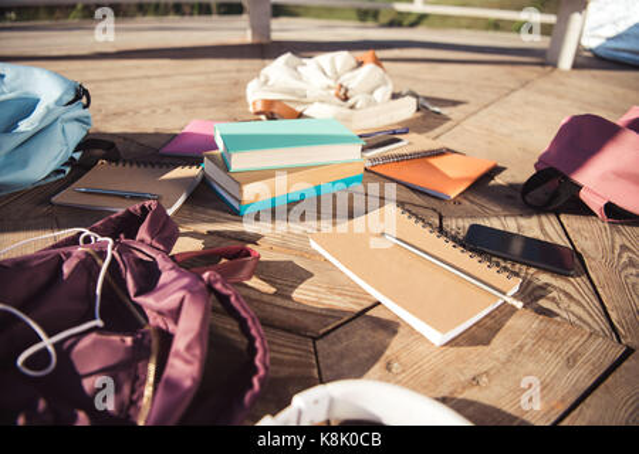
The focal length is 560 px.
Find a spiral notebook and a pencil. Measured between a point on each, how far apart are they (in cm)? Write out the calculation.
Spiral notebook: at (413, 273), depth: about 54.1 cm
Pencil: at (455, 271), depth: about 53.8 cm
Gap across the image: about 3.9 cm
Depth gap = 54.1 - 53.8 = 0.3 cm
Total distance = sqrt(gap across the image^2 + depth gap^2) = sqrt(3.9^2 + 0.3^2) = 3.9 cm
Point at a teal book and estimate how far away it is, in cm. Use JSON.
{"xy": [283, 197], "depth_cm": 67.1}
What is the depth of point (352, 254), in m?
0.569
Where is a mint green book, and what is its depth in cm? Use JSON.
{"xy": [286, 144], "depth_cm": 65.0}
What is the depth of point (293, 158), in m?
0.660
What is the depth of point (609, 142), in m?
0.700
